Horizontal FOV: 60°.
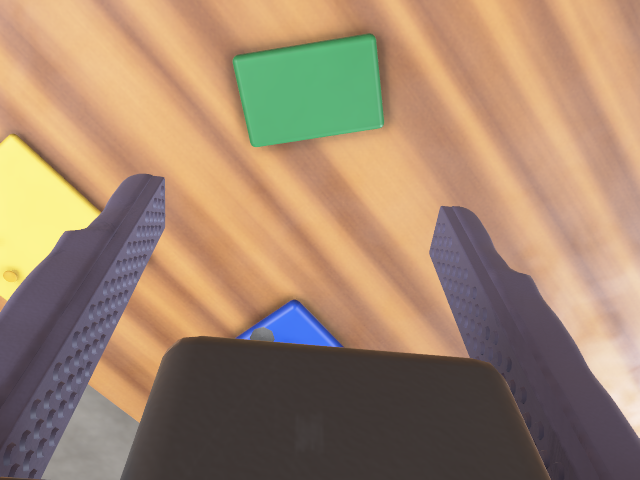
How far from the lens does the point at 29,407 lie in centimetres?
8.3

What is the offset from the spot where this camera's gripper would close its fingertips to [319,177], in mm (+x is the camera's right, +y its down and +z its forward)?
(5, -28, 146)

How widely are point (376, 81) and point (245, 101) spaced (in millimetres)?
67

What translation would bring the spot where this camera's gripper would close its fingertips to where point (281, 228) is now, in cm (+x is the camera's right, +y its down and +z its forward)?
(-1.7, 0.0, 16.0)

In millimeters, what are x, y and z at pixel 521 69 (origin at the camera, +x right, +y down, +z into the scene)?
(104, -88, 288)

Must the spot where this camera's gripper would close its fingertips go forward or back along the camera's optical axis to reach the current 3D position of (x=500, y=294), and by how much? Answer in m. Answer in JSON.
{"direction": "back", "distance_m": 0.043}

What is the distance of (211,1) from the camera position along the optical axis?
0.884 ft

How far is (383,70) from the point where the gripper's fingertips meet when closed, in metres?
0.148

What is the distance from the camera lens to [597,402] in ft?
0.316

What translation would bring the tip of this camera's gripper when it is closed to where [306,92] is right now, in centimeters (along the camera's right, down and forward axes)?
(-0.1, -6.8, 11.5)

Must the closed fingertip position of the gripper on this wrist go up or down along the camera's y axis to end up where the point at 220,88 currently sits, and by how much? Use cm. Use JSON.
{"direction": "up", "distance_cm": 7.1}

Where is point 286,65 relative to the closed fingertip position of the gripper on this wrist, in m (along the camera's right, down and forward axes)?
(-0.011, -0.079, 0.108)

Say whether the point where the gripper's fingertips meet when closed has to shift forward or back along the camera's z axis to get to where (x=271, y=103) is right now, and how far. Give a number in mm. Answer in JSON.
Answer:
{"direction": "forward", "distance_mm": 117}

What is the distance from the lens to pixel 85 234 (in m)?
0.125

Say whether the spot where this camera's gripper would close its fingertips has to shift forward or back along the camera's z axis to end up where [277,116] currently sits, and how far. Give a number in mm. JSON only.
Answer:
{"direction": "forward", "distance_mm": 120}

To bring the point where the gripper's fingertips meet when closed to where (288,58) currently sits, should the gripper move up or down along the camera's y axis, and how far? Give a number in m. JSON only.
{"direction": "up", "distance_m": 0.082}

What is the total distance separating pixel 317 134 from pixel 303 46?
0.045 meters

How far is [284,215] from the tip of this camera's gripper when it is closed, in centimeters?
15.7

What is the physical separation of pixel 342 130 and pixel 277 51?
5.2 cm

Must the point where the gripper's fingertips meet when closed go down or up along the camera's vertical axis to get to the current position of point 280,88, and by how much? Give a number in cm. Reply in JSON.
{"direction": "up", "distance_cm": 6.9}
